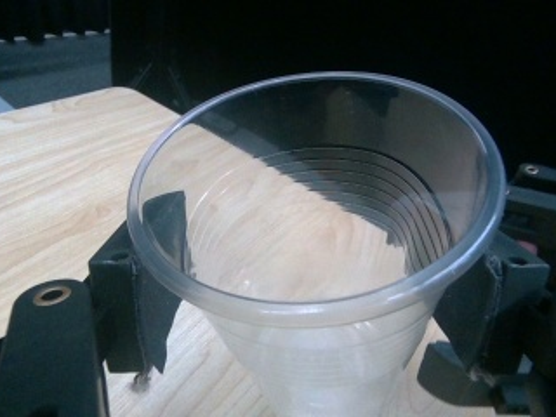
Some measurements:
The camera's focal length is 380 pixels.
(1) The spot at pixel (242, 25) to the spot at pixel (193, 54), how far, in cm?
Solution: Approx. 27.7 centimeters
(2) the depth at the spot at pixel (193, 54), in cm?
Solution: Approx. 132.2 centimeters
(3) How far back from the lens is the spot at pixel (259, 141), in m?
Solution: Approx. 0.126 meters
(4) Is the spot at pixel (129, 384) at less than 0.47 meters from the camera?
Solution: Yes
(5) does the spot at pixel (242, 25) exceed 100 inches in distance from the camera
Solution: No
